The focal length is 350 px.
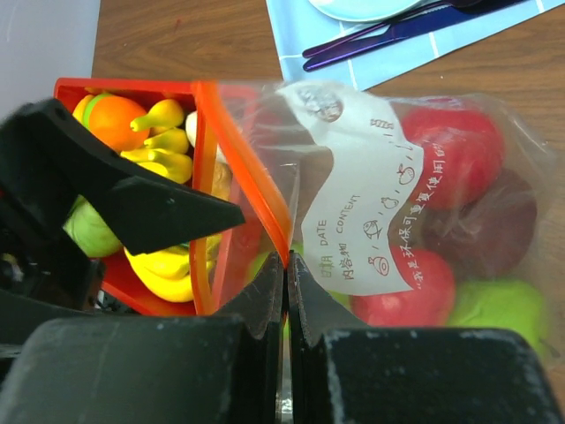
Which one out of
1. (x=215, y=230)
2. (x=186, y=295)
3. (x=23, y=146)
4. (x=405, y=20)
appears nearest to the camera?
(x=23, y=146)

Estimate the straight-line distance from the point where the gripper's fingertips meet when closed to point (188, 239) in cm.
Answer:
9.4

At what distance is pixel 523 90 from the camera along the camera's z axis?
0.952 ft

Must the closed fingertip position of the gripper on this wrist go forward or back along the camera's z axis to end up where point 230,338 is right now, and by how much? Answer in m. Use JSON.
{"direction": "back", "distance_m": 0.116}

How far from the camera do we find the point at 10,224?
153 mm

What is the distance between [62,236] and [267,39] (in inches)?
13.86

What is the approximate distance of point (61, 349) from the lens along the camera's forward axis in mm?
31

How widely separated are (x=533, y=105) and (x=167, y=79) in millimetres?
482

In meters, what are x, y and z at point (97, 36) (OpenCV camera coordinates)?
(-0.364, -0.342, 0.650)

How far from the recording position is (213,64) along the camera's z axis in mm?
484

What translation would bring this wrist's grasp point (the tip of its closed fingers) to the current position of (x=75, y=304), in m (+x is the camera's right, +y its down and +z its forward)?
(-0.107, 0.026, 0.025)

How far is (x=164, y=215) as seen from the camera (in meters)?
0.21

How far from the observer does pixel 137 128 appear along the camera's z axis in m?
0.41

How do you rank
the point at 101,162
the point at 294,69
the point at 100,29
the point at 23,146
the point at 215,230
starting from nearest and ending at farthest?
the point at 23,146
the point at 101,162
the point at 215,230
the point at 294,69
the point at 100,29

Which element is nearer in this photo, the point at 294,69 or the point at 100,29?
the point at 294,69

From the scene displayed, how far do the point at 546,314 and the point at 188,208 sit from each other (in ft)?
0.93

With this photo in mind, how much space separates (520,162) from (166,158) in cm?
36.7

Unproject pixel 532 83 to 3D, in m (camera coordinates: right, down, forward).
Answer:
(0.203, -0.112, 0.286)

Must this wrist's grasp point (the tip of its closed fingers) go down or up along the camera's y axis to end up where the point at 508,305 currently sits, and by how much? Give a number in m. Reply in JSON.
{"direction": "down", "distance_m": 0.045}

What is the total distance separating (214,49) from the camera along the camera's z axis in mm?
483

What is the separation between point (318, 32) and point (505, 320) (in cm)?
34.1

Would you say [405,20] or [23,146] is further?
[405,20]

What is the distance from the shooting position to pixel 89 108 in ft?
1.64

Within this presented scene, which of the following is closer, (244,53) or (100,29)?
(244,53)

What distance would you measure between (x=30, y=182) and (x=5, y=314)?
82mm

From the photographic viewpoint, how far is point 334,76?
0.38 meters

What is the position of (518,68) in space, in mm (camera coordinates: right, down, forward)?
(195, -127, 292)
